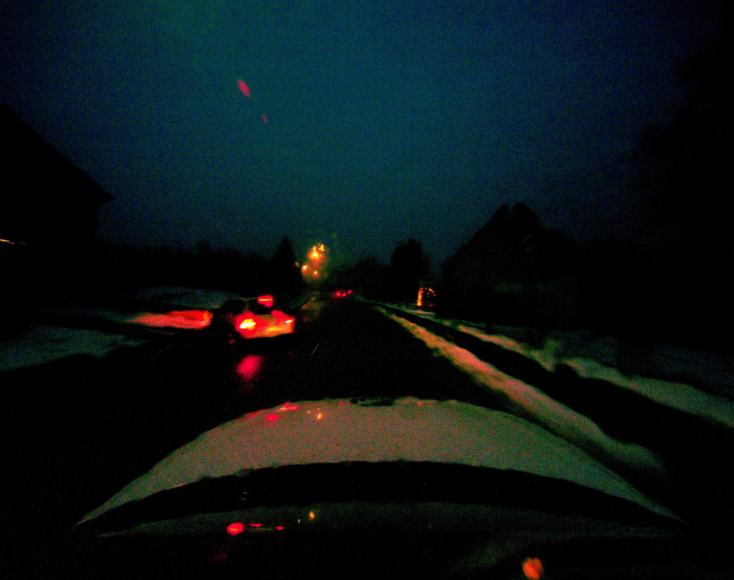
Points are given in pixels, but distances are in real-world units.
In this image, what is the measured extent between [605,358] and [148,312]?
19.4m

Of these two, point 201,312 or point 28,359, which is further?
point 201,312

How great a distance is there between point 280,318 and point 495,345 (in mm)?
6167

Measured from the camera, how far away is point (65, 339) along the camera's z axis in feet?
23.1

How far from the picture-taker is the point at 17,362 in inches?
221

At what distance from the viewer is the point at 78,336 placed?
7.36 m

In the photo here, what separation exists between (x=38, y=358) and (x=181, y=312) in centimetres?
859

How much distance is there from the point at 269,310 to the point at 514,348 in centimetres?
670

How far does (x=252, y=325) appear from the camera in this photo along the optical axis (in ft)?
25.4

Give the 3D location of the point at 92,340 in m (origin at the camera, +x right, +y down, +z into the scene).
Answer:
(-7.10, 1.29, 7.35)

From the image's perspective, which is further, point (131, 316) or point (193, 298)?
point (193, 298)

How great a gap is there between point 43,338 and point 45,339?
32cm

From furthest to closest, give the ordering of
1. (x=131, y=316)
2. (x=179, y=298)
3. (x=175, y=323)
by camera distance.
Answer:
(x=179, y=298)
(x=131, y=316)
(x=175, y=323)

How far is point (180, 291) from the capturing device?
62.4 ft

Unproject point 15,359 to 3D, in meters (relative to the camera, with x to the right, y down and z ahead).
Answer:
(-7.07, 1.38, 5.72)

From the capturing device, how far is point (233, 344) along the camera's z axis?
7.94 meters

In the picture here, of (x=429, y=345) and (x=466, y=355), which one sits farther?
(x=429, y=345)

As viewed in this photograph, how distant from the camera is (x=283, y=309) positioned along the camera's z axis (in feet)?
27.0

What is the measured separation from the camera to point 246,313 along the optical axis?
7.93 metres

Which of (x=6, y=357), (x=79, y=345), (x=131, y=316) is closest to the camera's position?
(x=6, y=357)

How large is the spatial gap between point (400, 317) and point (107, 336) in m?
11.2

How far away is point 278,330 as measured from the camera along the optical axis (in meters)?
8.19

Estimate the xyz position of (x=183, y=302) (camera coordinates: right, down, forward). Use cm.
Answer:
(-1028, 69, 1593)
